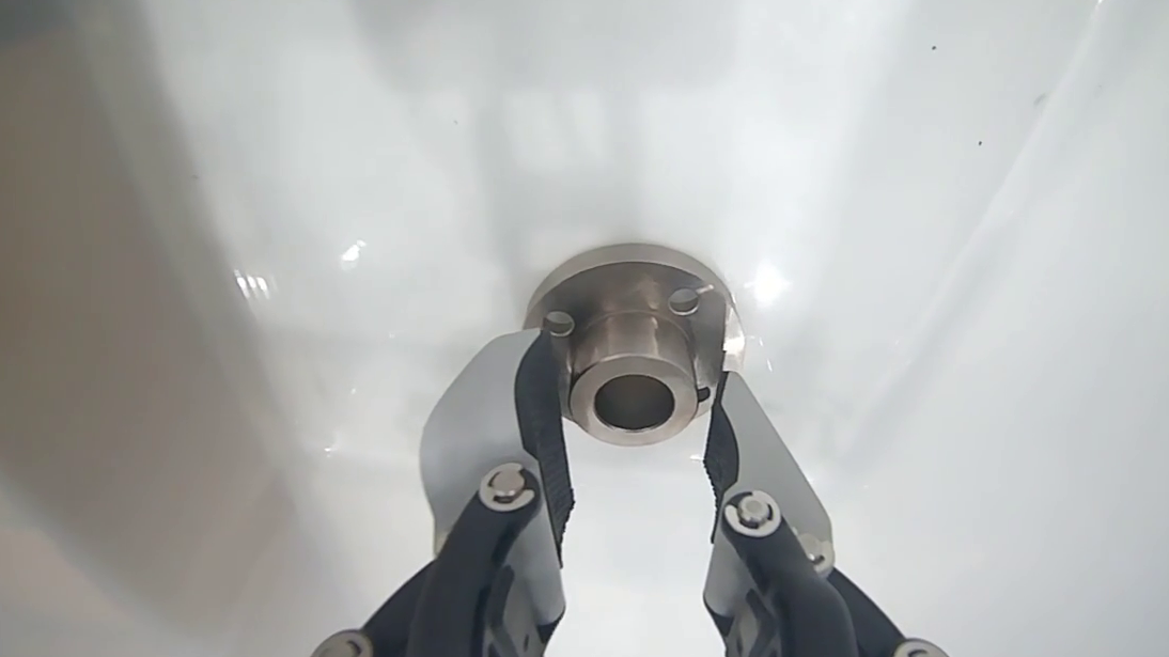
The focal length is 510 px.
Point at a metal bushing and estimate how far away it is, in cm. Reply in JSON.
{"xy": [644, 332], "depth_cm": 12.0}
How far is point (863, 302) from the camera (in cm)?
12.8
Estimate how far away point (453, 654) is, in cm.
6.6
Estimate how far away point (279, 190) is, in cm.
10.5
